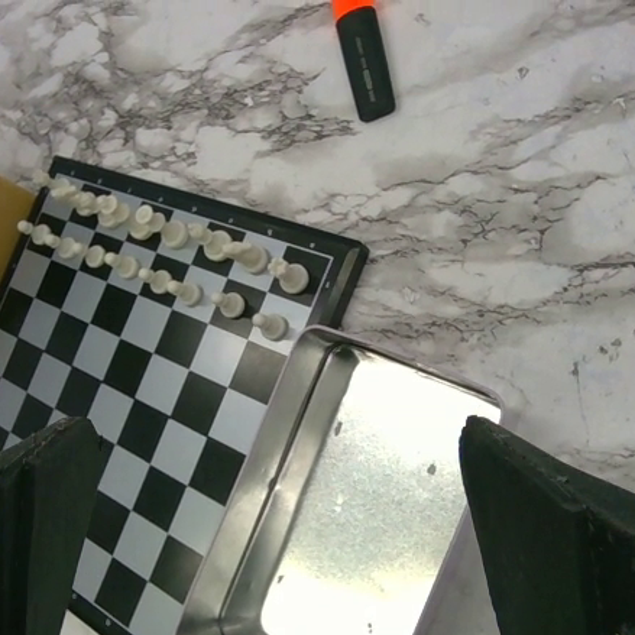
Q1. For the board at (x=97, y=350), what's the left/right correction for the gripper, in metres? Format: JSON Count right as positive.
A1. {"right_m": -0.13}

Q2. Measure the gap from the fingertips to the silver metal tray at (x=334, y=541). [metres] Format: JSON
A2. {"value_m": 0.22}

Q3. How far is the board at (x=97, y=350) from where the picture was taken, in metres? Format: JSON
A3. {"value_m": 0.43}

